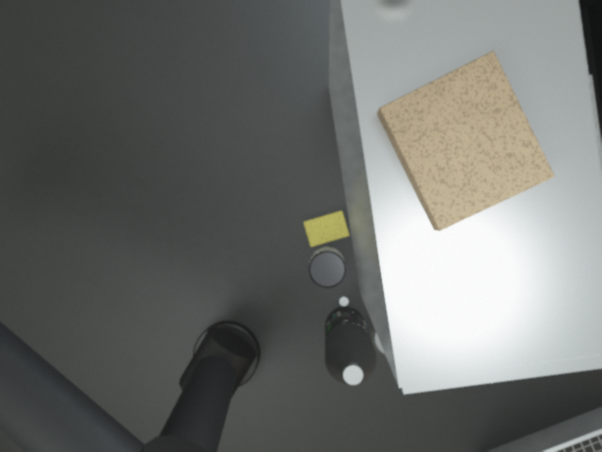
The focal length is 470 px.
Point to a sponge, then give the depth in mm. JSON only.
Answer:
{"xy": [326, 228], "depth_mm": 997}

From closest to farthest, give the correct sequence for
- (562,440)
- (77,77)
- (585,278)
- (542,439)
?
(585,278)
(562,440)
(542,439)
(77,77)

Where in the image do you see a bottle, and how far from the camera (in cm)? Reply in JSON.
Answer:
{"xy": [348, 347], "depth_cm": 77.6}

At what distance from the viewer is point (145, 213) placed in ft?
3.453

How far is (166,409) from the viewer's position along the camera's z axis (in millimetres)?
1064

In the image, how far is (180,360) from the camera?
3.473 feet

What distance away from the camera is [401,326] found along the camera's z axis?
47.5 cm

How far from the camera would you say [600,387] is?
3.317 ft

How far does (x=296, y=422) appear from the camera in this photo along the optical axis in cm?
104.9

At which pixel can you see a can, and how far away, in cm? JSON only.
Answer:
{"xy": [327, 267], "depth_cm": 92.4}

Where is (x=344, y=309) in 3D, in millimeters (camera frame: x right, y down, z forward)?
(93, 177, 1002)

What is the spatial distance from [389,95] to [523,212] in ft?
0.573

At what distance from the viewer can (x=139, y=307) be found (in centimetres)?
106.0

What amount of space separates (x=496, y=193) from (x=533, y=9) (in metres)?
0.186

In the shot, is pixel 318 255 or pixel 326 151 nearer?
pixel 318 255

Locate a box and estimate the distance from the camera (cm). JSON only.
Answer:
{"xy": [465, 142], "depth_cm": 43.8}

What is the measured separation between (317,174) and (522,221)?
60.2 centimetres

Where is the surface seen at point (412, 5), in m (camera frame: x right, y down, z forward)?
(0.110, -0.217, 0.464)

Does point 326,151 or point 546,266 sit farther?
point 326,151

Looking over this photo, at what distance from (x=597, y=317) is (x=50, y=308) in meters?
1.057

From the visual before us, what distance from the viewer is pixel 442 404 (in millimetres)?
1030
